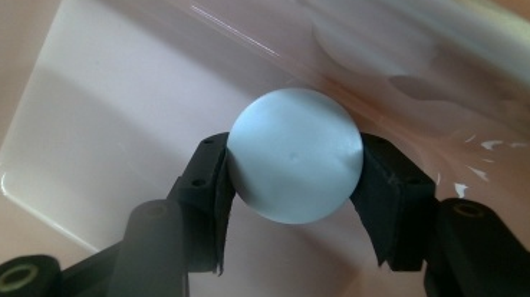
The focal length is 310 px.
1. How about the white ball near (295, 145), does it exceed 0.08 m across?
No
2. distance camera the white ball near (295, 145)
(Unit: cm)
8.9
